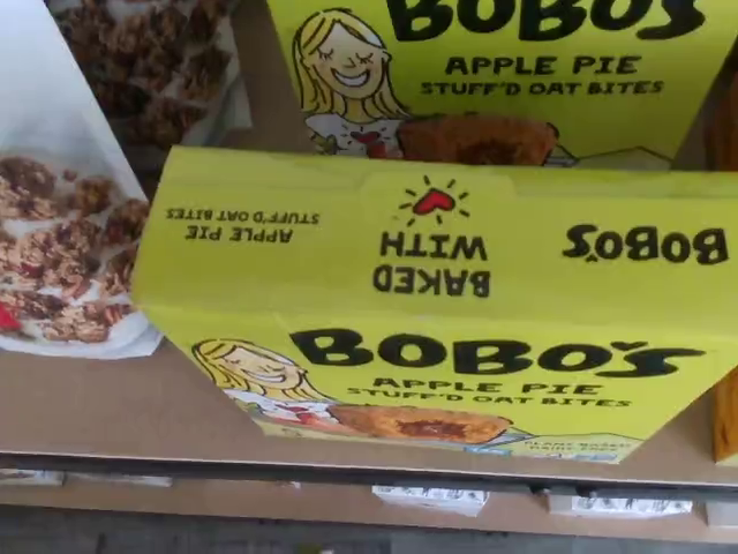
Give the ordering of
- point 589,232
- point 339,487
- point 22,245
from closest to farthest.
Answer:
point 589,232 < point 22,245 < point 339,487

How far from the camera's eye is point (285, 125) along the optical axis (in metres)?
0.381

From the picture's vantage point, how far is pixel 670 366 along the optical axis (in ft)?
0.595

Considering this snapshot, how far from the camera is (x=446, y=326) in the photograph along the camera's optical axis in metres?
0.171

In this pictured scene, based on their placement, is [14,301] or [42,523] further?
[42,523]

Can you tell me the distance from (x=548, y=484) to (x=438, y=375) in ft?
0.446

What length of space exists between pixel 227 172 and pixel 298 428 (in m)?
0.135

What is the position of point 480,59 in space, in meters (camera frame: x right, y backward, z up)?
(0.036, -0.248, 0.082)

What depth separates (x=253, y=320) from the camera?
0.179m

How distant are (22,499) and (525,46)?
1000 millimetres

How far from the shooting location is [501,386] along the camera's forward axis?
207 mm

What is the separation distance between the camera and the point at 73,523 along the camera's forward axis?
3.400 ft

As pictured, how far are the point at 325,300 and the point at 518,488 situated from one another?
0.632ft

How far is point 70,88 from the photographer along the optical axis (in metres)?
0.212

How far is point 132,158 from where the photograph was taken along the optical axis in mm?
347

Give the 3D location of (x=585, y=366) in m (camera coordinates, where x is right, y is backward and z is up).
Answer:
(0.055, -0.186, -0.020)

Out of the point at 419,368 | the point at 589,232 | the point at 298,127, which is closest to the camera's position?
the point at 589,232

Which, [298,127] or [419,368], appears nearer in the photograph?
[419,368]

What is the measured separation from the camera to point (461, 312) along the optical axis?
16.9cm

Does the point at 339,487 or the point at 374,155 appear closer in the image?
the point at 374,155

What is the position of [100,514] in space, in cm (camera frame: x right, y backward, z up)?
(-41.2, -103.8, -33.2)

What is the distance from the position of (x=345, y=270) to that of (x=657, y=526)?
0.859 metres

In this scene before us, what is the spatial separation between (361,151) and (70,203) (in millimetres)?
123
